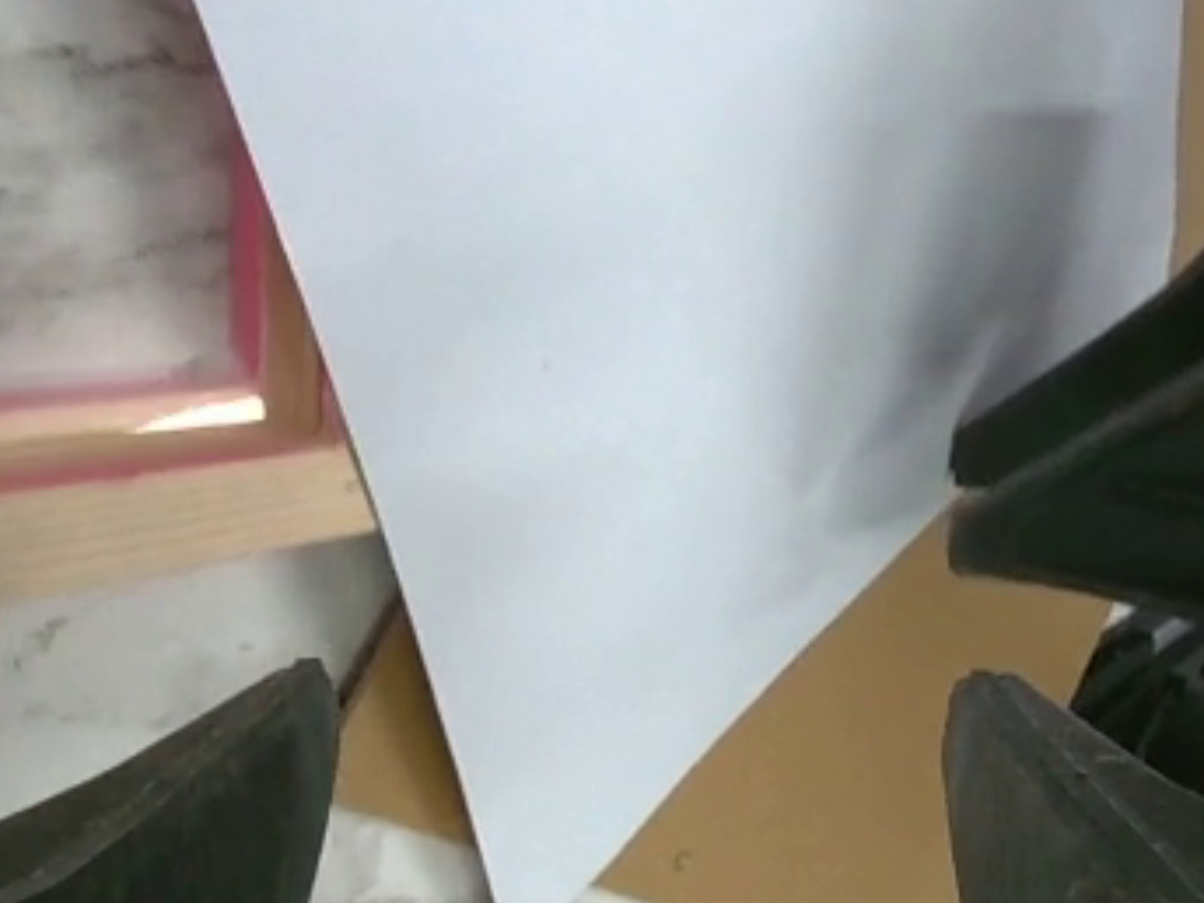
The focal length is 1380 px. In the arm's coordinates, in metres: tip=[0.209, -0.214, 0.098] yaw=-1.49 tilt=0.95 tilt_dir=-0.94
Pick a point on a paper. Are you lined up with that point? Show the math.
Paper: pixel (701, 47)
Going straight down, the gripper lands at: (287, 542)
Offset right in the picture: about 0.105 m
Offset up in the picture: about 0.056 m
Picture right, in the arm's axes = (cos(yaw), sin(yaw)) = (cos(-1.49), sin(-1.49)) = (0.081, -0.997)
Picture up, in the arm's axes = (-sin(yaw), cos(yaw)) = (0.997, 0.081)
Move = offset right * picture right + offset up * picture up = 0.105 * (0.081, -0.997) + 0.056 * (0.997, 0.081) = (0.064, -0.100) m
New position = tip + move = (0.209, -0.214) + (0.064, -0.100) = (0.273, -0.314) m
Length of the move = sqrt(0.064^2 + (-0.100)^2) = 0.119 m
Lined up (within 0.02 m)? 0.119 >= 0.02, so no
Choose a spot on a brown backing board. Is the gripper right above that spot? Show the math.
Brown backing board: pixel (803, 841)
Going straight down, the gripper lands at: (287, 542)
Offset right in the picture: about 0.148 m
Offset up in the picture: about -0.146 m
Picture right, in the arm's axes = (cos(yaw), sin(yaw)) = (cos(-1.49), sin(-1.49)) = (0.081, -0.997)
Picture up, in the arm's axes = (-sin(yaw), cos(yaw)) = (0.997, 0.081)
Move = offset right * picture right + offset up * picture up = 0.148 * (0.081, -0.997) + (-0.146) * (0.997, 0.081) = (-0.134, -0.159) m
New position = tip + move = (0.209, -0.214) + (-0.134, -0.159) = (0.075, -0.373) m
Length of the move = sqrt((-0.134)^2 + (-0.159)^2) = 0.208 m
Lined up (within 0.02 m)? 0.208 >= 0.02, so no
